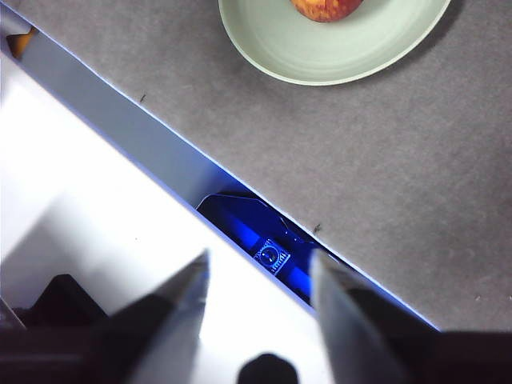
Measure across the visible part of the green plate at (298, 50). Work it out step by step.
Actual span ≈ 15.2 cm
Edge pixels: (233, 42), (418, 42)
Span in the image = 418 - 233 = 185 px
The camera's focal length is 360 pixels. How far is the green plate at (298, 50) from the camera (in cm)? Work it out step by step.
Depth = focal length * actual span / span in the image = 360 * 15.2 / 185 = 29.6 cm
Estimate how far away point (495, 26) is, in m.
0.282
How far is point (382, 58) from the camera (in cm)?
29.2
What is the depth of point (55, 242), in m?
0.405
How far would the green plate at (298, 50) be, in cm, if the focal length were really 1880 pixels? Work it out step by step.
Depth = focal length * actual span / span in the image = 1880 * 15.2 / 185 = 154.5 cm
